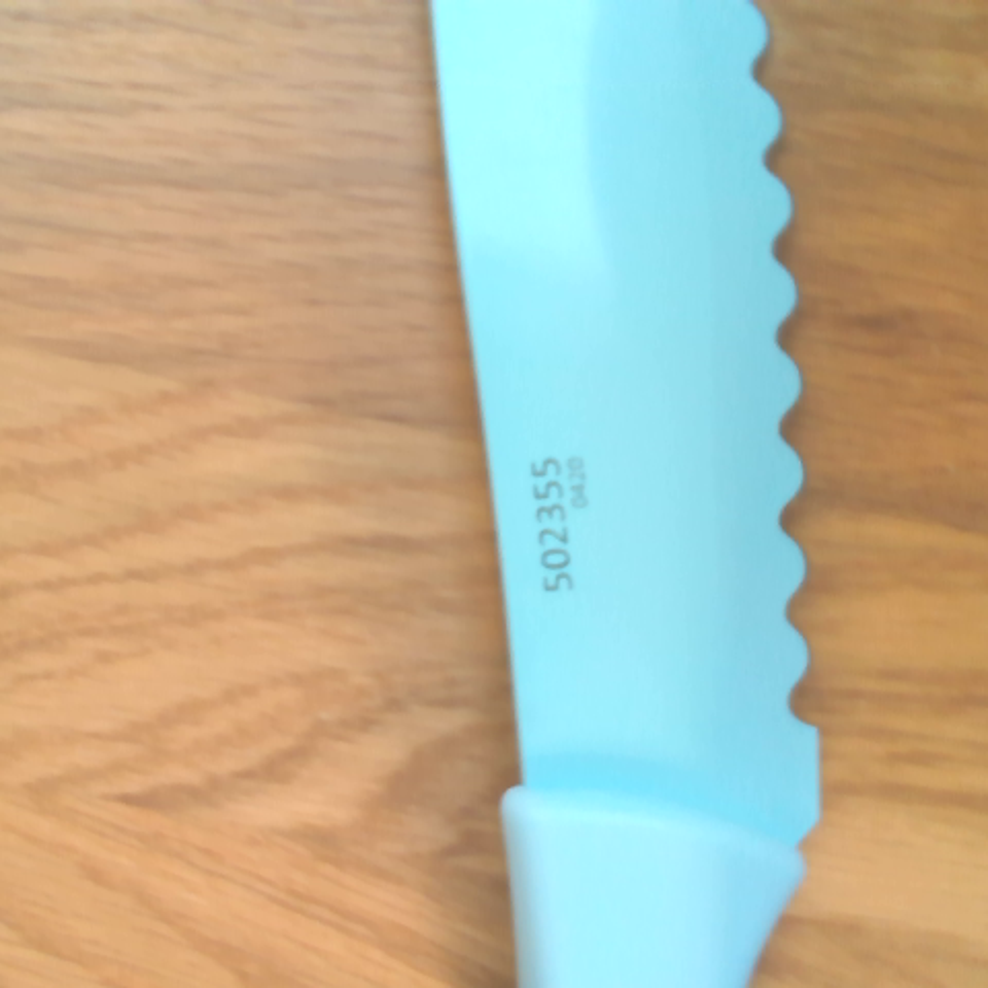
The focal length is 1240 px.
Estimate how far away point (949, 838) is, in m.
0.16
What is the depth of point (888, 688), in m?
0.16
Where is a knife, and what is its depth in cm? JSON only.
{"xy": [610, 124], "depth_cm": 14.9}
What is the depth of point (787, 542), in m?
0.15
